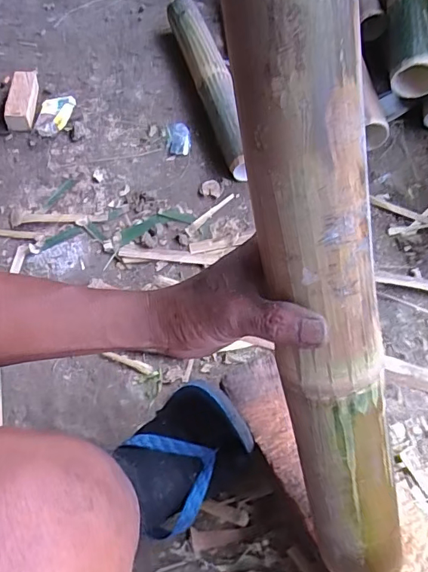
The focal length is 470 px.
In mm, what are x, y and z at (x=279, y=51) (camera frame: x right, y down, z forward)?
(32, -114, 221)

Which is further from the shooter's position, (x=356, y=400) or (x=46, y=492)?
(x=356, y=400)

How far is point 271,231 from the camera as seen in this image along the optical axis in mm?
277

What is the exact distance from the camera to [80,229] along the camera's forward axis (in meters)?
0.78

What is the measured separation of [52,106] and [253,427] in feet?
2.54

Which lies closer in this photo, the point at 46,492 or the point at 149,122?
the point at 46,492

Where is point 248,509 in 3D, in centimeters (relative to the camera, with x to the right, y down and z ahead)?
(3.5, 24.5, 55.9)

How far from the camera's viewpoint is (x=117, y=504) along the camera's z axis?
0.18 meters

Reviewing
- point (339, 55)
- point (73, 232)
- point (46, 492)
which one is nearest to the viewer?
point (46, 492)

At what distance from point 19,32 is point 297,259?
3.913 ft

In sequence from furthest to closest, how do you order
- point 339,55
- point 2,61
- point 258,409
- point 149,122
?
point 2,61, point 149,122, point 258,409, point 339,55

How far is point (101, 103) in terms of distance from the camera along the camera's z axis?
0.96 metres

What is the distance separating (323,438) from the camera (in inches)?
13.32

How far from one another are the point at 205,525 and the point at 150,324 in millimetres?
340

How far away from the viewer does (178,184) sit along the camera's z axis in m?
0.83

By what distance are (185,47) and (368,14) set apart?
396 mm

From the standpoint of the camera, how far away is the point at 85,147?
2.887 ft

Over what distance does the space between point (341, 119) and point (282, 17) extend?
0.06 meters

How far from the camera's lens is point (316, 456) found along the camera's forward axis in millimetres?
355

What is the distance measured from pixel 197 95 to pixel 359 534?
2.615ft

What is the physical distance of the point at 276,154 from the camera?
247 millimetres

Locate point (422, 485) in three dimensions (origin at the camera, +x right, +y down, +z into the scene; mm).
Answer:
(232, 220, 582)

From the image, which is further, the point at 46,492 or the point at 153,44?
the point at 153,44
